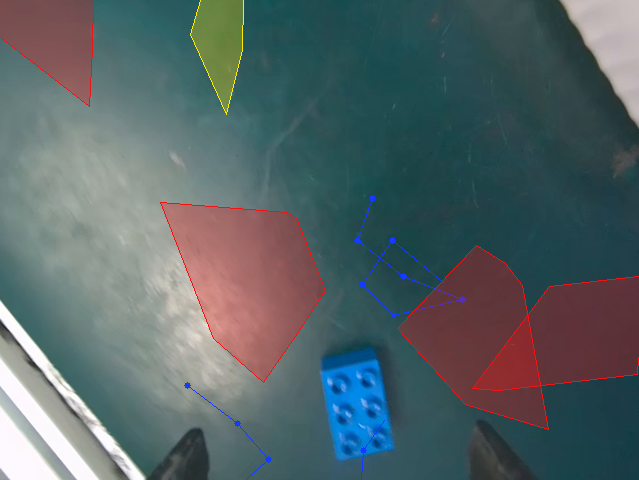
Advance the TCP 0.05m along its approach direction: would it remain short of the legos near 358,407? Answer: yep
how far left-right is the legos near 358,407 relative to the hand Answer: About 0.018m to the right, I think.
